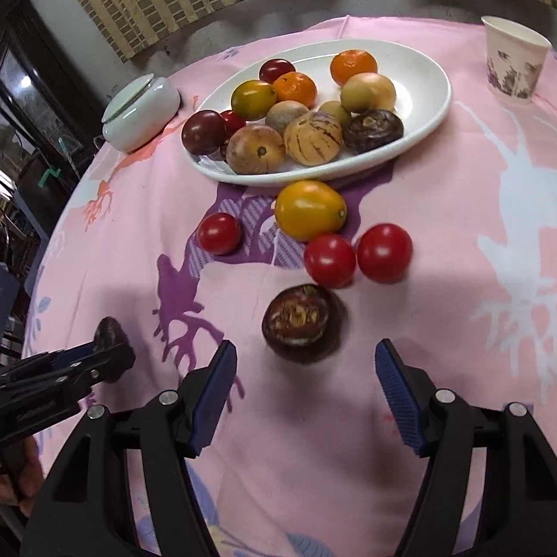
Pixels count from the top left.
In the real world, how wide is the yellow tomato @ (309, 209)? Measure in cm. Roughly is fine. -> That'd be about 4 cm.
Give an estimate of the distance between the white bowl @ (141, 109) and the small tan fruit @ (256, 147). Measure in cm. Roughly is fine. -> About 27 cm, straight-line.
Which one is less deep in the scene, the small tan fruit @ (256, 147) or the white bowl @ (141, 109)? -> That's the small tan fruit.
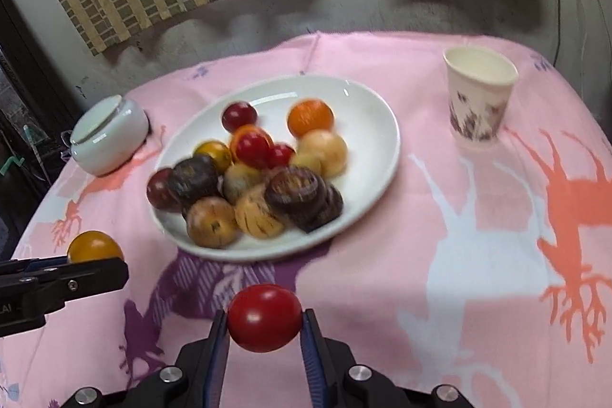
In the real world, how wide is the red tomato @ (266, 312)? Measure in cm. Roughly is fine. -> That'd be about 3 cm.
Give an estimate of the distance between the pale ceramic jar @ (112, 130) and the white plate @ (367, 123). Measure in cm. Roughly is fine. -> About 34 cm, straight-line.
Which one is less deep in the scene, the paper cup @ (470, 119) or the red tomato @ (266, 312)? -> That's the red tomato.
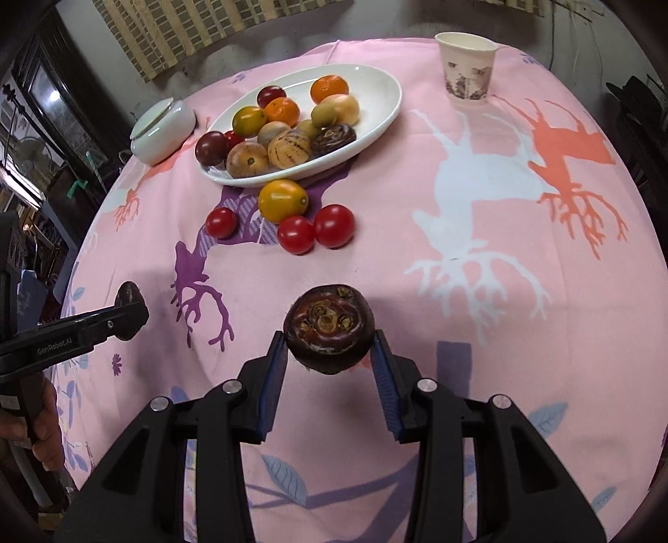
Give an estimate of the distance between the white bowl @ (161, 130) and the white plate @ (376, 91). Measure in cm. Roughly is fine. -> About 35 cm, straight-line.
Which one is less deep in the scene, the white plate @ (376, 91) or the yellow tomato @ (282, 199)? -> That's the yellow tomato.
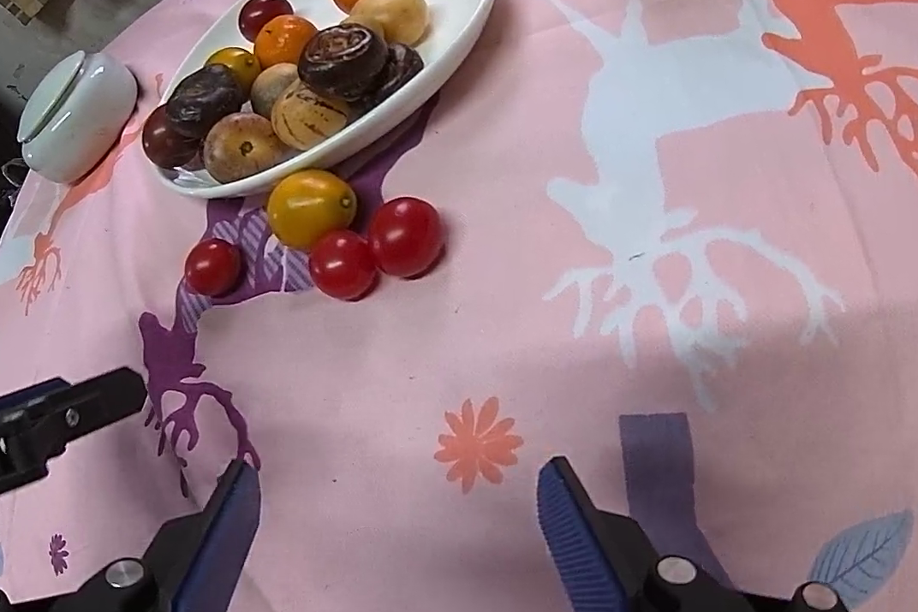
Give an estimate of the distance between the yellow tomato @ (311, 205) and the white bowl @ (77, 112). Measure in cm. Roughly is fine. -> About 33 cm, straight-line.
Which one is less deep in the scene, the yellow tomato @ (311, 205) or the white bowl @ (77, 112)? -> That's the yellow tomato.
